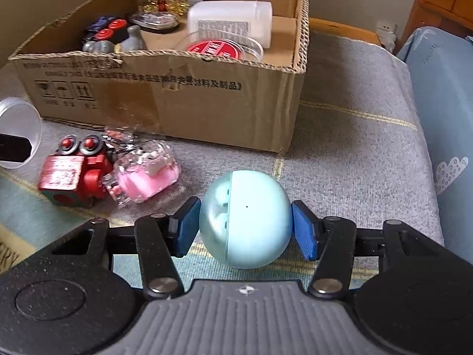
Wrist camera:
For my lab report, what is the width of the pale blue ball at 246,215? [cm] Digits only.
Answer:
4.3
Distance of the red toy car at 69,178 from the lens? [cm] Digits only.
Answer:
15.7
